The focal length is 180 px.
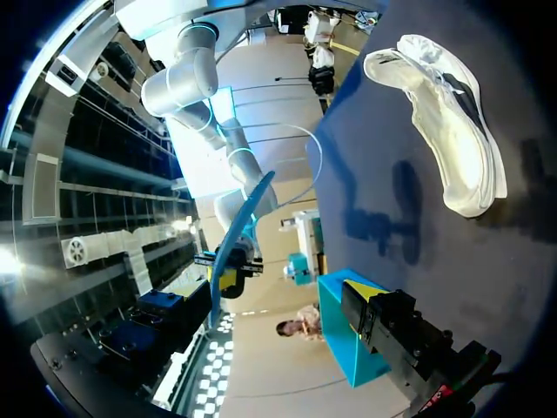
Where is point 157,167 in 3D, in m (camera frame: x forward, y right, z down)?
(4.554, -3.586, -1.367)

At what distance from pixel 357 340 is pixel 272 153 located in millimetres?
2086

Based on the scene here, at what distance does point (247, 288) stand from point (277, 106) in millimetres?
2513

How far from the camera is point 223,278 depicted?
0.250 meters

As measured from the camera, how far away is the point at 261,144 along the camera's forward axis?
2.107 m

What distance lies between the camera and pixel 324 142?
0.743 metres

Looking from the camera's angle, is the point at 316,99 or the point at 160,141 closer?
the point at 316,99

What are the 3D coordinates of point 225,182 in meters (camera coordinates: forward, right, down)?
(1.828, -0.525, -0.317)

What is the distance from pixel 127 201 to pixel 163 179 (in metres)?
1.419

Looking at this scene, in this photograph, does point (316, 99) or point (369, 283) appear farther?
point (316, 99)

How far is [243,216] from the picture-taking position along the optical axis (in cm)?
22.2

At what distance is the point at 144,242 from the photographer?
391.2cm

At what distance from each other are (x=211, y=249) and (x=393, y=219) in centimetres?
230.9

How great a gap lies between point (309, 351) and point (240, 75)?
374.9 cm

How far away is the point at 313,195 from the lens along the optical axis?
2.287 metres

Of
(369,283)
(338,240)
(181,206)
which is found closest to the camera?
(369,283)

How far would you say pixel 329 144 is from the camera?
0.697 meters

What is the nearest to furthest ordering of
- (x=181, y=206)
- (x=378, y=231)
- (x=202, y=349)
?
(x=378, y=231)
(x=202, y=349)
(x=181, y=206)

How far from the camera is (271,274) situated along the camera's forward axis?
246.0 centimetres

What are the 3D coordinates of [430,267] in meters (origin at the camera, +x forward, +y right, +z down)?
(0.263, 0.309, 0.110)

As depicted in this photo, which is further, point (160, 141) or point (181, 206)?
point (181, 206)

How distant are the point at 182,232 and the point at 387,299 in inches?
262.87

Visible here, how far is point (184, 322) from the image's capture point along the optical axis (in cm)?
6.8
